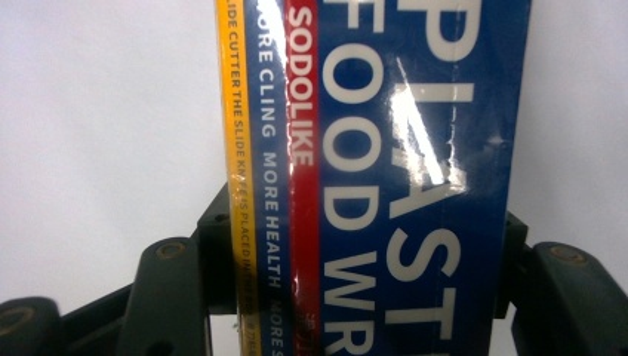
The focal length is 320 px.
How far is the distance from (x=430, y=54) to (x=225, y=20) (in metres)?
0.04

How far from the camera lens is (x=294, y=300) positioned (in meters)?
0.07

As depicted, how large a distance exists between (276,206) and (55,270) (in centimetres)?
16.2

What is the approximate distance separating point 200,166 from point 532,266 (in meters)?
0.13

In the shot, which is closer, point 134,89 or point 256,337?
point 256,337

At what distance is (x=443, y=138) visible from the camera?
6.5 cm

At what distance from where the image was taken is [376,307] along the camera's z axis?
7.2 cm

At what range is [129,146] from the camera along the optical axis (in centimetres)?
15.0

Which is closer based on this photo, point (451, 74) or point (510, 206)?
point (451, 74)

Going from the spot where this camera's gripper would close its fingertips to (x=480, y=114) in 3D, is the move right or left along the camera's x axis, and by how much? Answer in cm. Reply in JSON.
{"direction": "right", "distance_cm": 2.4}

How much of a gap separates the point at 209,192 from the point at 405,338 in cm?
10.7

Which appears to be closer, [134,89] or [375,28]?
[375,28]

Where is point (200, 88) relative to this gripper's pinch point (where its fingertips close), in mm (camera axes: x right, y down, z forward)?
(-59, -46, 31)

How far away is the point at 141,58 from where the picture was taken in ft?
0.47

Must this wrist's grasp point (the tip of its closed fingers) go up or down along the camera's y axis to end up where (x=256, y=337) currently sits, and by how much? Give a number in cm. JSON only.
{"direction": "down", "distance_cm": 3.1}

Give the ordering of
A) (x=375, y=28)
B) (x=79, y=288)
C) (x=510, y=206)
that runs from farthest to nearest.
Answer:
(x=79, y=288) > (x=510, y=206) > (x=375, y=28)

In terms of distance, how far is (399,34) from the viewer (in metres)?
0.06

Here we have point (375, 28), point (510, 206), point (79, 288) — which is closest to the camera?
point (375, 28)

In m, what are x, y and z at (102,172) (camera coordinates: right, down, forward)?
(-0.101, -0.002, 0.153)

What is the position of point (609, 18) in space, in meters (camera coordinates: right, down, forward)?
(0.116, -0.062, 0.126)

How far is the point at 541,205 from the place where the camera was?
0.452 ft

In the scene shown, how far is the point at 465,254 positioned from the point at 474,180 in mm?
16

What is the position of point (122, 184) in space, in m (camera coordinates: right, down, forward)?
(-0.092, 0.003, 0.153)

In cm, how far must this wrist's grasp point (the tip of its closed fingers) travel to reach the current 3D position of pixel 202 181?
7.1

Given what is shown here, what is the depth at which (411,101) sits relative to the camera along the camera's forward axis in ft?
0.21

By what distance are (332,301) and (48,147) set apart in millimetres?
161

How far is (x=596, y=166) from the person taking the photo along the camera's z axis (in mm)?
134
